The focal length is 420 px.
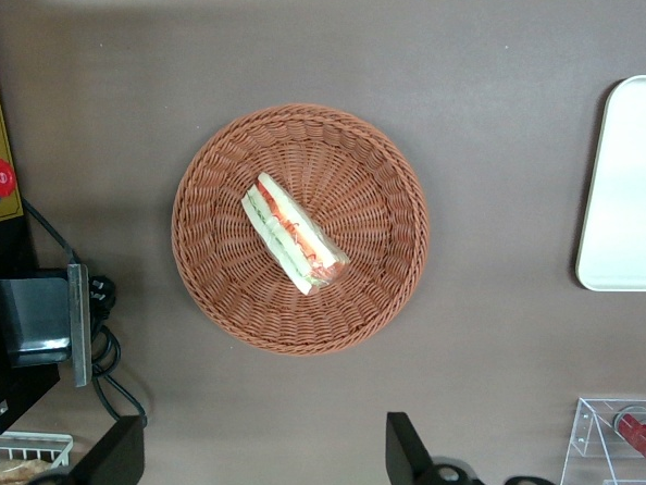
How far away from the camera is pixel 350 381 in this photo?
1.922 feet

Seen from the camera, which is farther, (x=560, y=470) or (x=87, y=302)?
(x=560, y=470)

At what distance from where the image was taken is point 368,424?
603mm

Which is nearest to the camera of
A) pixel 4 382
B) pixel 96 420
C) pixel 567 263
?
pixel 4 382

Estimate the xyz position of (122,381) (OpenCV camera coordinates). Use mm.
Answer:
(-280, 194, 584)

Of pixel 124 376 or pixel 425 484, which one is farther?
pixel 124 376

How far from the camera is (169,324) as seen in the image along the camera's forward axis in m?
0.564

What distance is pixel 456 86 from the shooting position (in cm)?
49.7

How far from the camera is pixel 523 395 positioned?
0.594m

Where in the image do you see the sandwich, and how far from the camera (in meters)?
(293, 233), 0.436 meters

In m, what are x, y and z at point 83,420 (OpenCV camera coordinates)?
(-0.344, 0.255, 0.599)

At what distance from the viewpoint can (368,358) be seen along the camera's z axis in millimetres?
578

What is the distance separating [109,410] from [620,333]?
0.720 m

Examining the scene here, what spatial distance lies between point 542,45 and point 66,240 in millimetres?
624

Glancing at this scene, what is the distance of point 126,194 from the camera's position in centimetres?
52.4

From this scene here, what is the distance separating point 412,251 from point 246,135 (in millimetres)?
229

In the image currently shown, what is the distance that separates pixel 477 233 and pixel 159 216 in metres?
0.404

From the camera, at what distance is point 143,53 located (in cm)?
48.8
